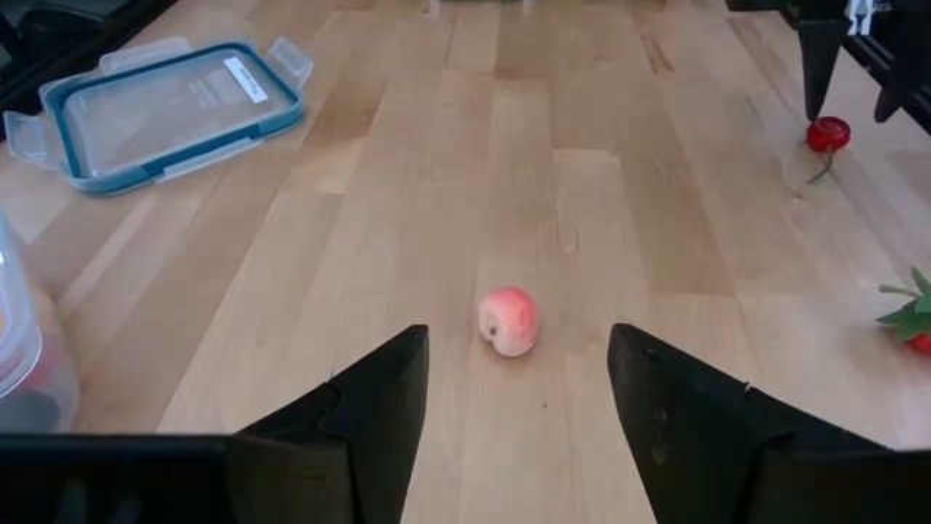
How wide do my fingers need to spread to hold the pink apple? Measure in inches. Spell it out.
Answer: One inch.
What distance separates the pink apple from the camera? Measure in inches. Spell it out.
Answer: Nine inches.
